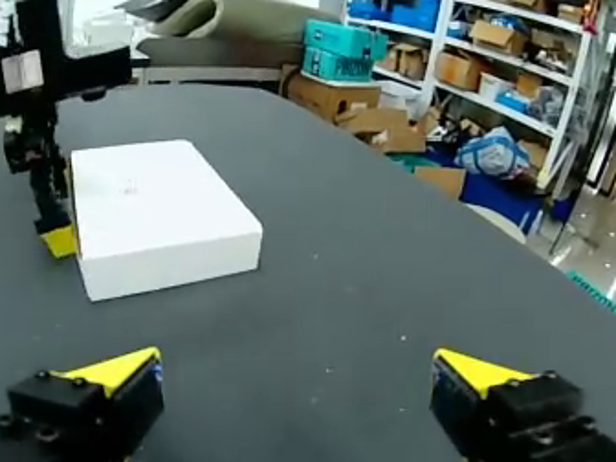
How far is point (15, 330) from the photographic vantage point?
0.681ft

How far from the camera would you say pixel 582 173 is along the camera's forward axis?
85.07 inches

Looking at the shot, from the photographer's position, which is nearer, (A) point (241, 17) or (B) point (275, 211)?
(B) point (275, 211)

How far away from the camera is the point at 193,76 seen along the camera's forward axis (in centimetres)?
203.2

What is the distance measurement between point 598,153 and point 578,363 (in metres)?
2.543

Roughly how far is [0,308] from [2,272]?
0.046 metres

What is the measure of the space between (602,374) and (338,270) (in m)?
0.288

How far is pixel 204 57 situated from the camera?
77.82 inches

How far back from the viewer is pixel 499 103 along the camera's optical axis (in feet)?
7.930

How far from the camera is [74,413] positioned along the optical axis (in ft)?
0.196

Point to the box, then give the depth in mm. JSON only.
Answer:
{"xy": [162, 213], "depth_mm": 292}

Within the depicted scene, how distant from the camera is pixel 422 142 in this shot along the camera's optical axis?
6.959 feet

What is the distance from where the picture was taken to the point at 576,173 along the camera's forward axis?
2299mm

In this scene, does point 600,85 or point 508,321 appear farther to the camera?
point 600,85

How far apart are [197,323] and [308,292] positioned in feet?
0.322

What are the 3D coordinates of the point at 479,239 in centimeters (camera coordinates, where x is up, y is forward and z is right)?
(-1.3, 45.9, 21.9)

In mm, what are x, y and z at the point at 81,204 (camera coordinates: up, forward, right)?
(20, 279, -187)

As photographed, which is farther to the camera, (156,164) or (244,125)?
(244,125)
